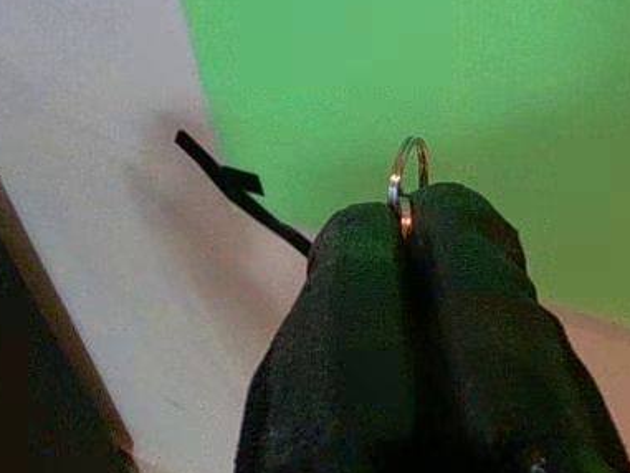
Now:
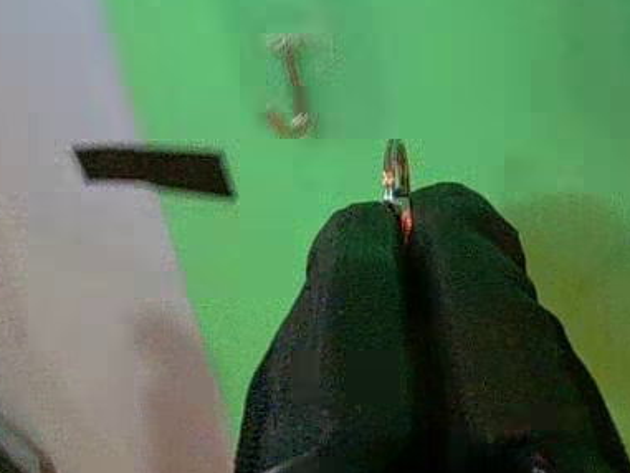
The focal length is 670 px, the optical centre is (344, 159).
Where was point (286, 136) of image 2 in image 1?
out of view
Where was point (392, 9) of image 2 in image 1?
out of view
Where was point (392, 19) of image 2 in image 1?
out of view
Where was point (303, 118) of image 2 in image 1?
out of view
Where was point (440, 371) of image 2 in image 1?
on the gripper
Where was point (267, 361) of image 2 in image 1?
on the gripper
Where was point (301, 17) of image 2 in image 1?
out of view
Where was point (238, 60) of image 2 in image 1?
out of view
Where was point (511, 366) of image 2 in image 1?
on the gripper
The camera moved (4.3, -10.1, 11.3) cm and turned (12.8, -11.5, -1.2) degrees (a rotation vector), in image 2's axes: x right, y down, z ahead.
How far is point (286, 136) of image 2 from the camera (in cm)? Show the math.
In image 1: out of view, so can't triangulate
Depth by eye ≈ 17.9 cm
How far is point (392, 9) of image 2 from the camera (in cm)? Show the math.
In image 1: out of view, so can't triangulate
Depth by eye ≈ 14.2 cm
